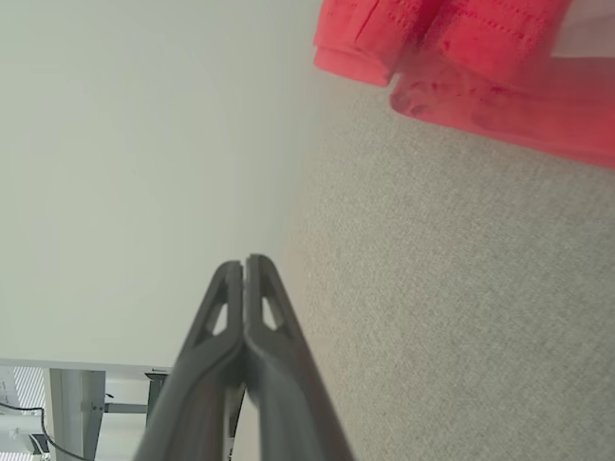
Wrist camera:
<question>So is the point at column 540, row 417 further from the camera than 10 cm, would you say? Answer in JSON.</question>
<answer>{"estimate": true}</answer>
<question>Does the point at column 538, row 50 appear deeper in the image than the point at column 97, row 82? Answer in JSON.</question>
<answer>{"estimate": false}</answer>
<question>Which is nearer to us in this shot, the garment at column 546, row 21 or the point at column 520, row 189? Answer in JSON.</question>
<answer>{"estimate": "garment at column 546, row 21"}</answer>
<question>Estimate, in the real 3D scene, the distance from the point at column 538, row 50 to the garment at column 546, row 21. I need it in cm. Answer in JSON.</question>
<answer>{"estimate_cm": 0.8}</answer>
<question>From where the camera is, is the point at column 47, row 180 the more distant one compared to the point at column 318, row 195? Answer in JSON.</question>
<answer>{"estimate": true}</answer>
